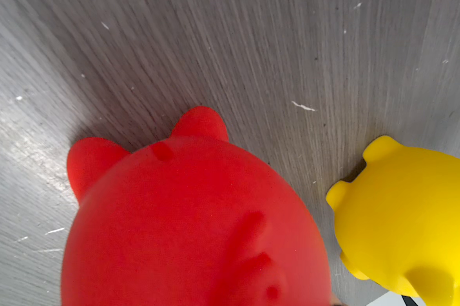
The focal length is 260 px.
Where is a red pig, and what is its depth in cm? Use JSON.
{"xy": [196, 285], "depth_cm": 7.1}
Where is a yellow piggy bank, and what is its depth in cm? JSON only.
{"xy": [424, 220], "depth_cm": 17.9}
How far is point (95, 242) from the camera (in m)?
0.077
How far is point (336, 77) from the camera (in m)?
0.165
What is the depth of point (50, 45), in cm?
10.2
